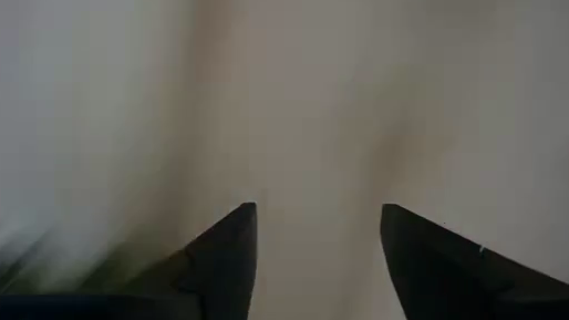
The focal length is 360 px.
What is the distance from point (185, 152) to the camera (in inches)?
9.71

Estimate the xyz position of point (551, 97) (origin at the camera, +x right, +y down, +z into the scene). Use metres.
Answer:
(0.145, -0.034, 0.191)

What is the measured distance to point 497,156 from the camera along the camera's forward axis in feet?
0.666

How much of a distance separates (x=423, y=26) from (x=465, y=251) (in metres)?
0.162

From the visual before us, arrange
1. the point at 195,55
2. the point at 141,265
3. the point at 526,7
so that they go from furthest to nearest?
the point at 141,265, the point at 195,55, the point at 526,7

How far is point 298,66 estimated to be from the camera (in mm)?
218

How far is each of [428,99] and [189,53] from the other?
0.151m

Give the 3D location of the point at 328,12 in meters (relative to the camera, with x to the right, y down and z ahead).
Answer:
(0.025, -0.086, 0.209)

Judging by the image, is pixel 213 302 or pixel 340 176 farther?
pixel 340 176

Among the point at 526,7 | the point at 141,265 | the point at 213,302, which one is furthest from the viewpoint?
the point at 141,265

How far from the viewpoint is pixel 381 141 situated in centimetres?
21.6

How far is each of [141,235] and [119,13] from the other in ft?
0.515

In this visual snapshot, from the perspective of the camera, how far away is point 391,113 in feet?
0.694

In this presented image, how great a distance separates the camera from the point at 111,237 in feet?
0.903

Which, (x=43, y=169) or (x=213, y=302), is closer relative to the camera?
(x=213, y=302)

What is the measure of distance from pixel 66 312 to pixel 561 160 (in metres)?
0.238

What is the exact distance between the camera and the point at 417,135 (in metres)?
0.211

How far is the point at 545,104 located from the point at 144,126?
247mm

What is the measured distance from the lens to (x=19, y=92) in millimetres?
269

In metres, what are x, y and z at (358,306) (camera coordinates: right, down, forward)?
(0.049, 0.098, 0.240)

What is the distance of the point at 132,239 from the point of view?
10.67 inches

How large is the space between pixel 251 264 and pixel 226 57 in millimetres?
165

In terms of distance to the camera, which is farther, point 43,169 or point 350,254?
point 43,169
